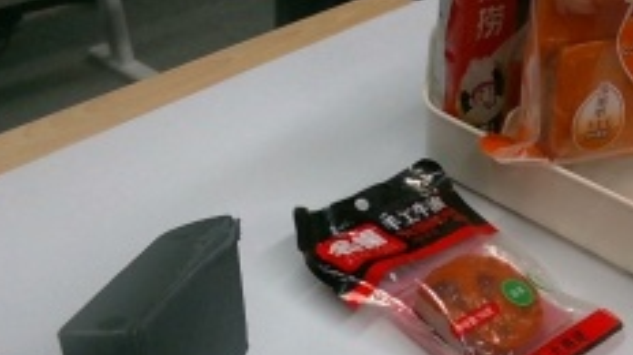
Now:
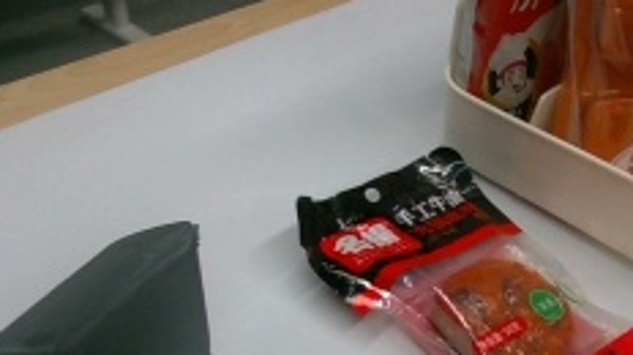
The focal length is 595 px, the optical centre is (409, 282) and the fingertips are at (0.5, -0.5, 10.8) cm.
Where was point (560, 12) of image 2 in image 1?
[522, 32]
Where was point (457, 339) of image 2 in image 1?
[437, 325]
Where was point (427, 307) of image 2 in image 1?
[412, 298]
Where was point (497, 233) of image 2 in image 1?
[475, 233]
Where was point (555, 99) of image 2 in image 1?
[522, 108]
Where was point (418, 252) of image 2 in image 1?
[404, 252]
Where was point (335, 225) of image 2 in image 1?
[328, 232]
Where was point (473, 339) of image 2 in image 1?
[451, 324]
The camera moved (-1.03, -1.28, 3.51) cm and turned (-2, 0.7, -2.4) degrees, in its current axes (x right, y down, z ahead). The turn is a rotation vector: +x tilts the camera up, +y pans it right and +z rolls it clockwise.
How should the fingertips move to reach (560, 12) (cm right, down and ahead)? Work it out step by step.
In image 1: (522, 32)
Lens distortion: small
With the camera's turn undone = (522, 32) rotated by (2, -0.7, 2.4) degrees = (527, 13)
Shift in x = 527 - 560 = -33 px
Pixels from centre = 527 - 409 = 118 px
Depth = (focal length * move right - pixels from centre * move ahead) / shift = (595 * (-1.03) - 118 * 3.51) / (-33) = (-612.85 - 414.18) / (-33) = -1027.03 / (-33) = 31.1 cm
Right of the camera: about 8.0 cm
Down from the camera: about -14.3 cm
From the fingertips = (right, down, depth) - fingertips = (8.0, -14.3, 31.1) - (0.5, -0.5, 10.8) = (7.5, -13.8, 20.3) cm
Between the fingers? no
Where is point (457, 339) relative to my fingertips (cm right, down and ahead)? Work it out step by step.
In image 1: (437, 325)
Lens distortion: small
With the camera's turn undone = (437, 325) rotated by (2, -0.7, 2.4) degrees = (428, 305)
Shift in y = 305 - 339 = -34 px
Pixels from centre = 305 - 282 = 23 px
Depth = (focal length * move down - pixels from centre * move ahead) / shift = (595 * (-1.28) - 23 * 3.51) / (-34) = (-761.6 - 80.73) / (-34) = -842.33 / (-34) = 24.8 cm
Right of the camera = (x - centre x) * depth / focal length = (457 - 409) * 24.8 / 595 = 2.0 cm
Down from the camera = (y - centre y) * depth / focal length = (339 - 282) * 24.8 / 595 = 2.4 cm
From the fingertips = (right, down, depth) - fingertips = (2.0, 2.4, 24.8) - (0.5, -0.5, 10.8) = (1.5, 2.9, 14.0) cm
Between the fingers? no
